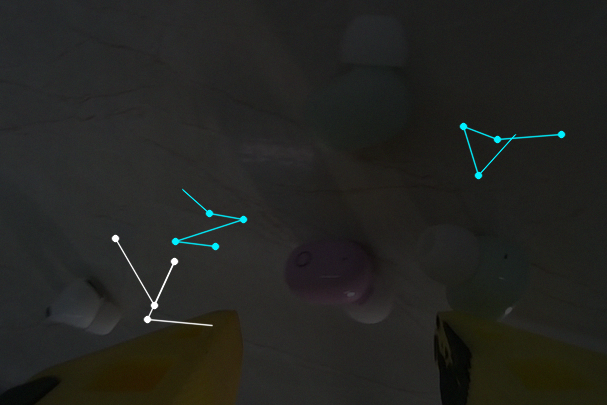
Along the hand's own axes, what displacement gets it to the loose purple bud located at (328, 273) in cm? left: 0.2 centimetres; up: 0.9 centimetres; forward: 1.0 centimetres
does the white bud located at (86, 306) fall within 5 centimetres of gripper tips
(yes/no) no
